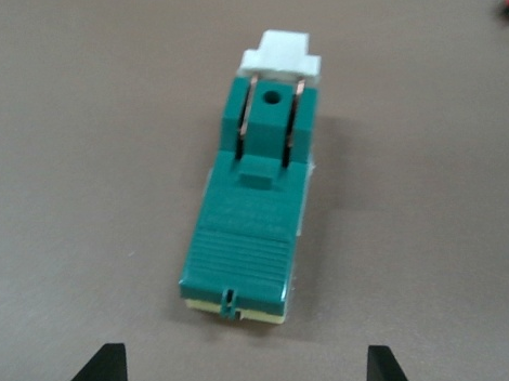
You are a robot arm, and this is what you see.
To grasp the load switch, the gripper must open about 4.4 centimetres.
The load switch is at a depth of 18.0 centimetres.
